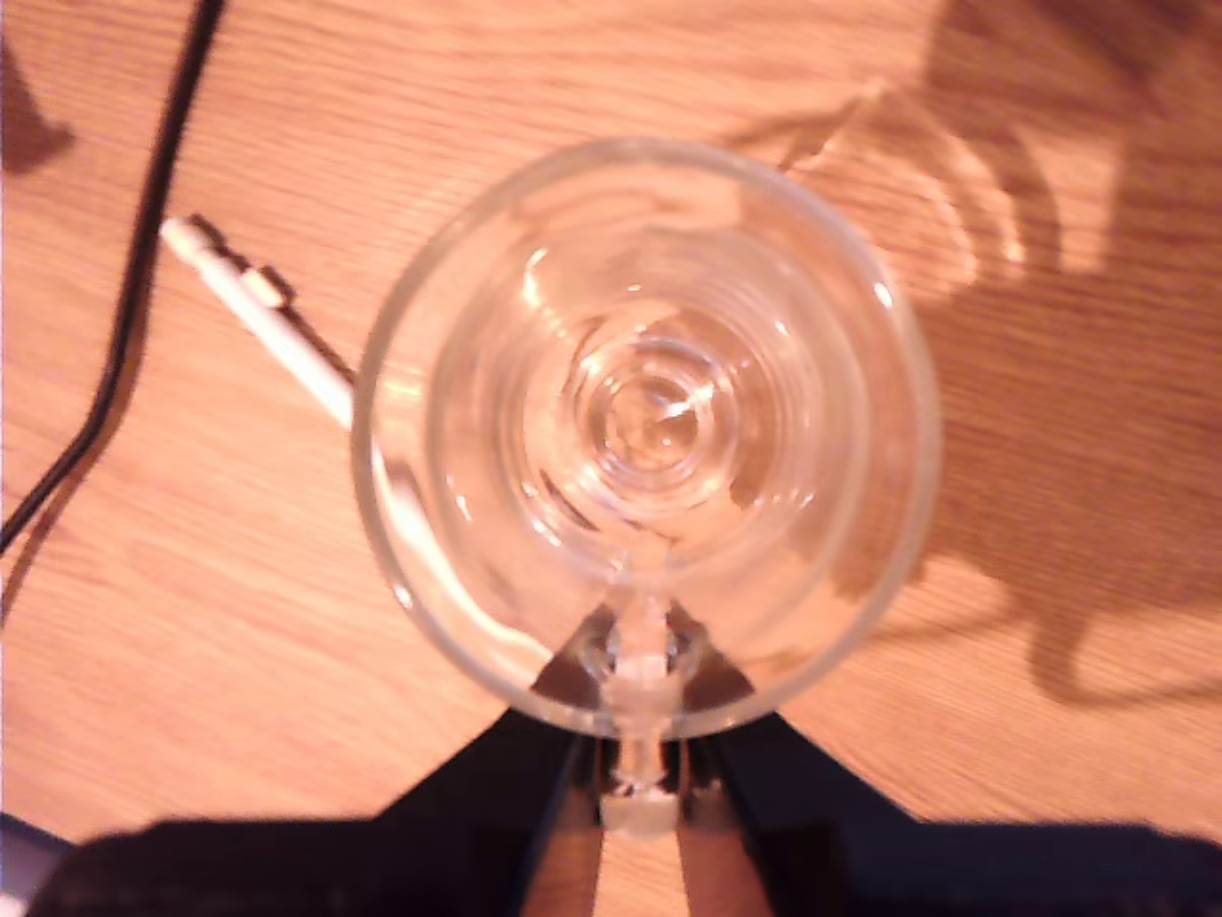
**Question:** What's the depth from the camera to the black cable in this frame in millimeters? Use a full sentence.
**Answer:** In this image, the depth of the black cable is roughly 216 mm.

